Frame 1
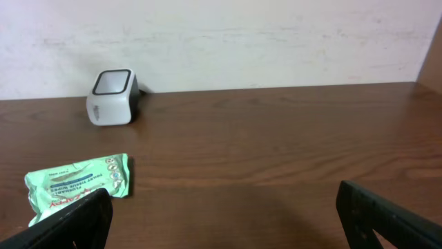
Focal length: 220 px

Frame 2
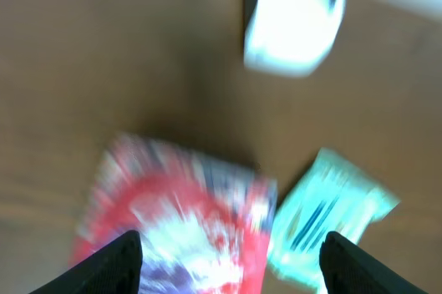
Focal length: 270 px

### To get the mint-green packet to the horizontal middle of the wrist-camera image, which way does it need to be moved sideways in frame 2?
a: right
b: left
b

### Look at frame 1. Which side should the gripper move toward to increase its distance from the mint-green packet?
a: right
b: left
a

